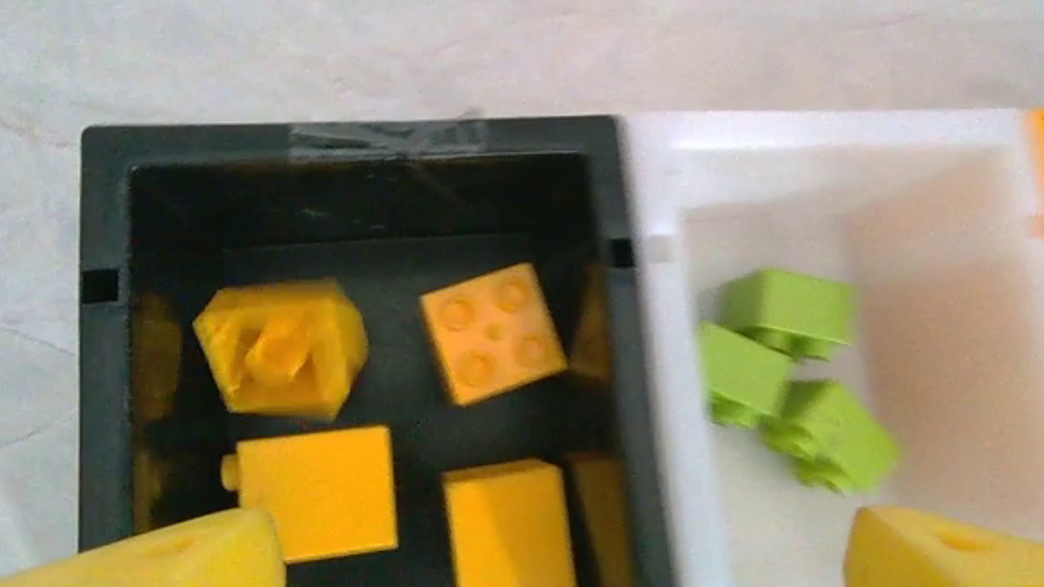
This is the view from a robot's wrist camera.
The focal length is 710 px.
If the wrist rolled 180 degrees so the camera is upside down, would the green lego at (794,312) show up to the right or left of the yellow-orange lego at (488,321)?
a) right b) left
b)
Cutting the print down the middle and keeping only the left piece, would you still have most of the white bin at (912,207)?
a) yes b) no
b)
